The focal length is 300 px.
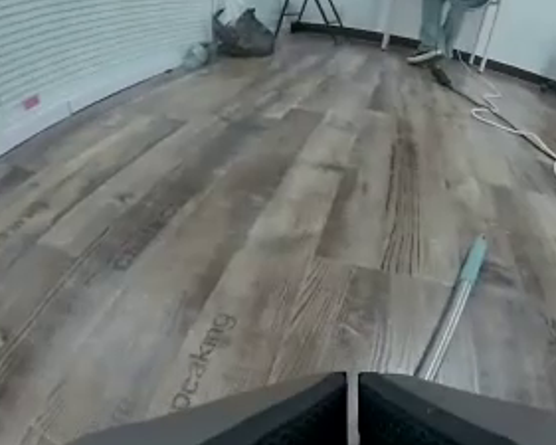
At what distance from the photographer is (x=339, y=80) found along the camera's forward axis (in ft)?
3.419

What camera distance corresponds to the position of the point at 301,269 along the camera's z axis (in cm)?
35.0

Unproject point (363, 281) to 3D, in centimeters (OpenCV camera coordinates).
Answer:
(9.7, 7.0, 33.3)

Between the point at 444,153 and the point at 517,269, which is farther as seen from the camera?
the point at 444,153

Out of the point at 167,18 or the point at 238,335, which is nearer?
the point at 238,335

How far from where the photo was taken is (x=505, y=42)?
1.750 meters

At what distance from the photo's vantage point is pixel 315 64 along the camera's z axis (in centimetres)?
124.8

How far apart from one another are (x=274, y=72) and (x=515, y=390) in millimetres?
1189

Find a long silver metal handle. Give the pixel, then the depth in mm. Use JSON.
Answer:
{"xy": [446, 323], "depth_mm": 279}

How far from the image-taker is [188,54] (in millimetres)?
1145

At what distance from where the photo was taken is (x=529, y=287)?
30.2 centimetres

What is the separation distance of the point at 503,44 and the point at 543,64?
0.402m

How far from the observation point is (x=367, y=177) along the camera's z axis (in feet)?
1.684

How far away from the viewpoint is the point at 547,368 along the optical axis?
0.711ft

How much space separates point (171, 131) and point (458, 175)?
0.625 m

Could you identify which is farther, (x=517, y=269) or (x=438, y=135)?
(x=438, y=135)

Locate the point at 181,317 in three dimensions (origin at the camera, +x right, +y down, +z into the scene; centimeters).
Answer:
(-10.2, 9.7, 30.4)

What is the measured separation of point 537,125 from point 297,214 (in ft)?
3.661
